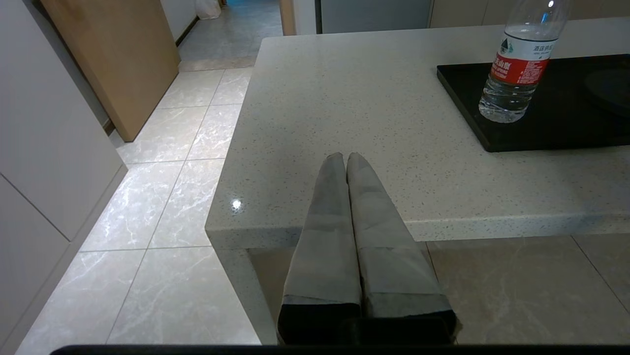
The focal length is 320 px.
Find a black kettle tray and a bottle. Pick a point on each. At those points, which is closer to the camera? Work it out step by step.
Black kettle tray: at (565, 122), depth ≈ 47.7 cm
Bottle: at (539, 16), depth ≈ 39.0 cm
Compare the depths: 39.0 < 47.7
Answer: bottle
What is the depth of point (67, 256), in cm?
136.5
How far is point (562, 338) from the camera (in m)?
1.04
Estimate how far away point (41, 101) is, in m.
1.27
